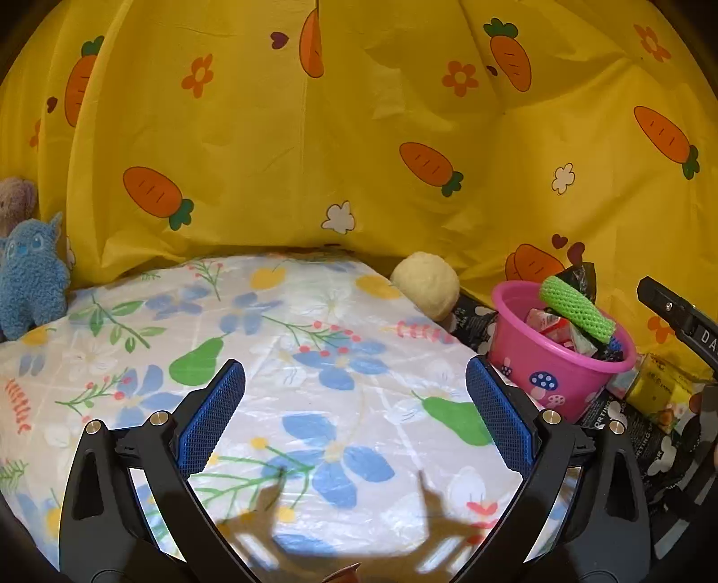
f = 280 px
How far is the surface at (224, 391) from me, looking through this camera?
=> approx. 0.088 meters
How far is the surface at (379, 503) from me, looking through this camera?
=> approx. 0.154 meters
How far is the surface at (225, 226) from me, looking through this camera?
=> approx. 0.439 meters
